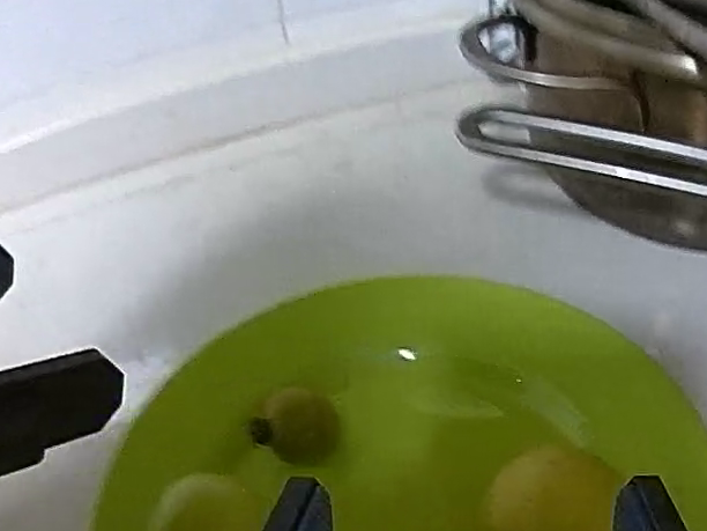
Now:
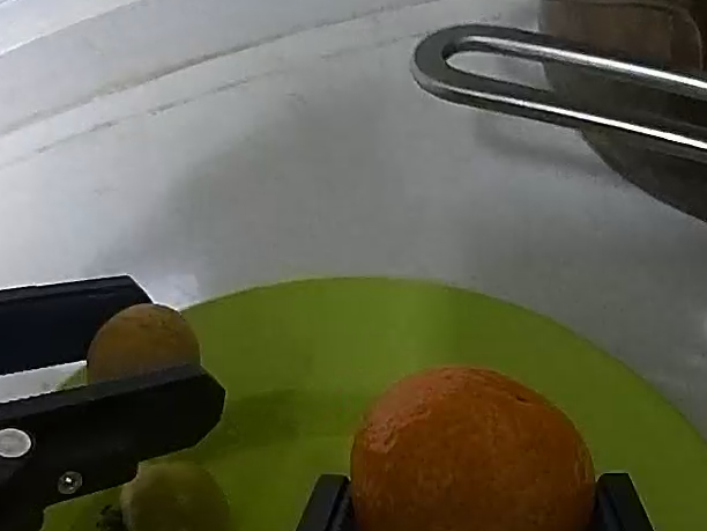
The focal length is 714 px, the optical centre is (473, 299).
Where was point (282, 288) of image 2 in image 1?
[363, 284]
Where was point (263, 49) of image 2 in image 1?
[308, 124]
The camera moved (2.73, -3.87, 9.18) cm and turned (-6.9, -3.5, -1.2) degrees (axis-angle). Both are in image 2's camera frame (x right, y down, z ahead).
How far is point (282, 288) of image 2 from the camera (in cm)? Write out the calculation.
Match in image 1: (363, 284)
Lens distortion: small
With the camera's turn undone = (363, 284) rotated by (6.9, 3.5, 1.2) degrees = (408, 196)
Disparity in x = 408 − 282 = 126 px
Pixels from centre = 408 − 473 = -65 px
Depth = (focal length × move right − pixels from centre × move ahead) / disparity = (714 × 2.73 − (-65) × 9.18) / 126 = (1949.22 − (-596.7)) / 126 = 2545.92 / 126 = 20.2 cm
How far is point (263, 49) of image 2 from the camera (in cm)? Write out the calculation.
Match in image 1: (308, 124)
Lens distortion: too large to triangulate
Depth by eye ≈ 31.5 cm
